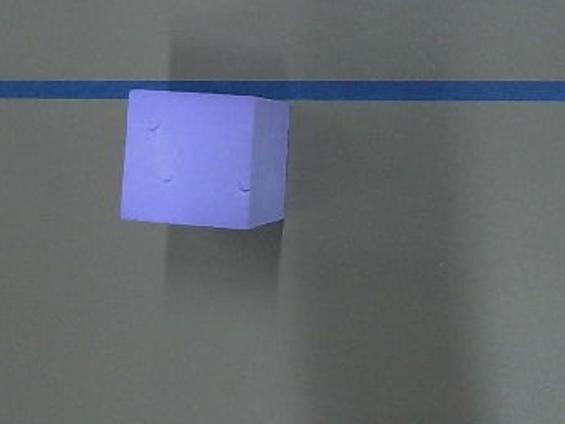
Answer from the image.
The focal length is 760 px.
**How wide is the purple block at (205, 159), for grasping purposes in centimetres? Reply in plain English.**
Close to 8.1 cm.

